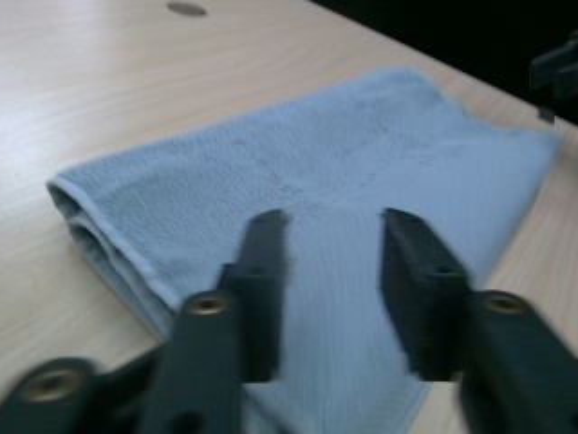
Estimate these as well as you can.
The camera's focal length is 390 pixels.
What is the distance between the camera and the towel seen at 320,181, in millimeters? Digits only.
286

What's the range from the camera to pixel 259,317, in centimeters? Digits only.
7.7

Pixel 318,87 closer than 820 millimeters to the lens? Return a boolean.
true

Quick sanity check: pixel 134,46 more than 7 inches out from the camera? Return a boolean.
true

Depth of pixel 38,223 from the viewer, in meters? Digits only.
0.214

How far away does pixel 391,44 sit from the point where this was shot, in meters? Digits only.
0.598

